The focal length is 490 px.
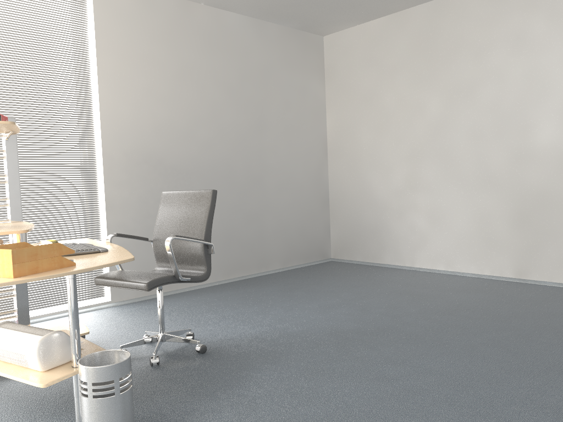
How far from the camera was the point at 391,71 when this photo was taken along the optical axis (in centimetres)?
574

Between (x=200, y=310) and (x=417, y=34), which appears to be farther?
(x=417, y=34)

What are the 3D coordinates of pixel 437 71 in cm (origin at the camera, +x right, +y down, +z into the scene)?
(170, -152, 532)

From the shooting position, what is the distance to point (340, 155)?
20.9 ft

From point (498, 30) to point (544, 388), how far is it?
12.1 ft

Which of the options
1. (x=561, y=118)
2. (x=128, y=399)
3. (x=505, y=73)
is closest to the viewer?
(x=128, y=399)

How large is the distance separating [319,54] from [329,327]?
4064mm

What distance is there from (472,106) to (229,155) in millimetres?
2629

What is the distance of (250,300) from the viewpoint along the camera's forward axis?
4498mm

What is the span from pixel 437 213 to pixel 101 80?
3726mm

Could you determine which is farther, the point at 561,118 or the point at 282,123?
the point at 282,123

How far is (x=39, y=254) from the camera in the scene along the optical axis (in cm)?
206

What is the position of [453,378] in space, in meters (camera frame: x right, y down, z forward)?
(0.91, 0.89, 2.58)

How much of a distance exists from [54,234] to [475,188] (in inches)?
162

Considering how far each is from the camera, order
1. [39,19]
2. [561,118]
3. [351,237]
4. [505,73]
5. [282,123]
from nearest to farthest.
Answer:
[39,19]
[561,118]
[505,73]
[282,123]
[351,237]

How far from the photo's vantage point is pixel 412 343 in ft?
10.3

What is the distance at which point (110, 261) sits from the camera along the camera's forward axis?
2.30 m

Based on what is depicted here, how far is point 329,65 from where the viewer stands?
21.1 ft

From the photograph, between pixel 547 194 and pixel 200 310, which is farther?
pixel 547 194

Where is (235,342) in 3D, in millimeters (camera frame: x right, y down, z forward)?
(-312, 896, 3318)

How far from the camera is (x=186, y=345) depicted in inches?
130

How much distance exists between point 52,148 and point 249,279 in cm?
245

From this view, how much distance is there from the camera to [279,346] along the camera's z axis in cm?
319
